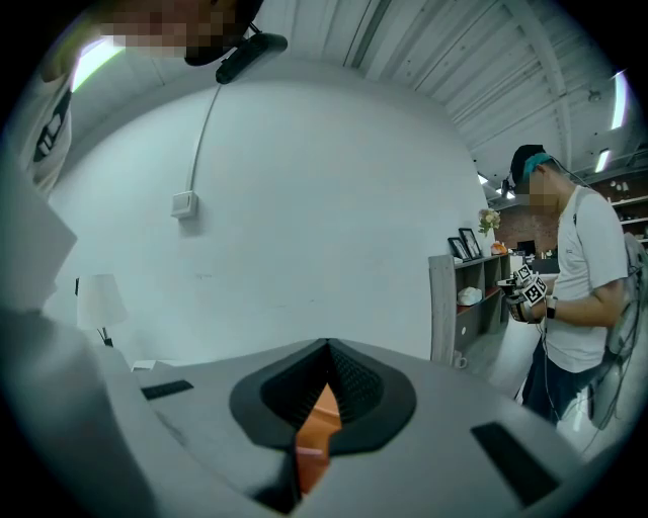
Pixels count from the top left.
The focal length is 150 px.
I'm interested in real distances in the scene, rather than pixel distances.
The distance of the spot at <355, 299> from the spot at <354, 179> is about 0.498 m.
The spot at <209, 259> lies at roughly 0.450 m from the camera.
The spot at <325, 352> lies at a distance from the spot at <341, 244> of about 0.491 m.
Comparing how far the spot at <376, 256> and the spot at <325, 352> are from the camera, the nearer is the spot at <325, 352>.
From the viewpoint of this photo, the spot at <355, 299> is 0.570 m away.
